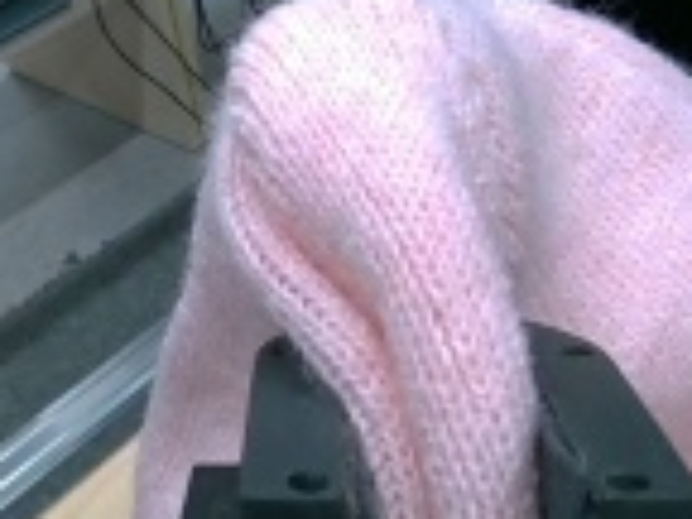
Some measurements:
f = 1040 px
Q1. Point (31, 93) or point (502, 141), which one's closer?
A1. Point (502, 141).

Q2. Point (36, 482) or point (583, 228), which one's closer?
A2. Point (583, 228).

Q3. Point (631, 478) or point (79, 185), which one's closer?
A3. Point (631, 478).

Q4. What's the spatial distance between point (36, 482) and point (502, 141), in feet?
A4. 4.2 ft.

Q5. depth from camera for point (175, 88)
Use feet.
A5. 5.8 ft.

